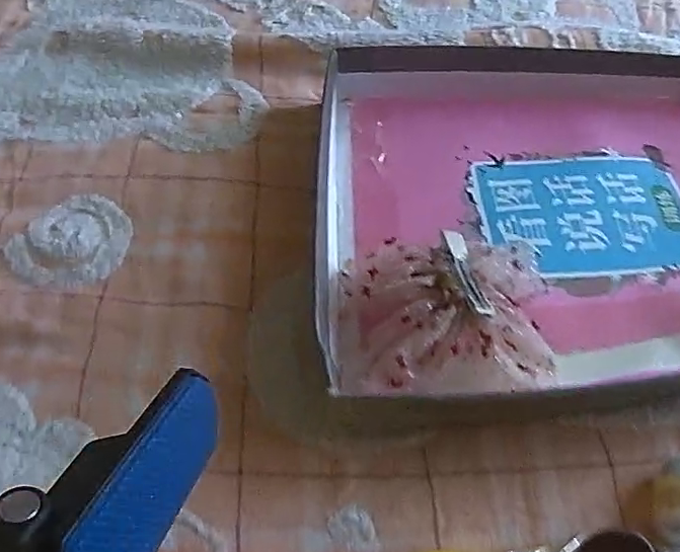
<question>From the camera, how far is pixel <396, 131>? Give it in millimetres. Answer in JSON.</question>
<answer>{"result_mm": 364}</answer>
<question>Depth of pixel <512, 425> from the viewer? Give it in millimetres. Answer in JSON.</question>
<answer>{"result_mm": 254}</answer>
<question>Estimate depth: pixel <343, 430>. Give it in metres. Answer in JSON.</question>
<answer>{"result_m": 0.257}</answer>
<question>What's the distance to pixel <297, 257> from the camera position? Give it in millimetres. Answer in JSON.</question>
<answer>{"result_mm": 310}</answer>
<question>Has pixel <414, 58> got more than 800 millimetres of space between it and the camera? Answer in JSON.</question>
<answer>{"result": false}</answer>
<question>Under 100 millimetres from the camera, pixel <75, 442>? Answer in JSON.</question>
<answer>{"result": false}</answer>
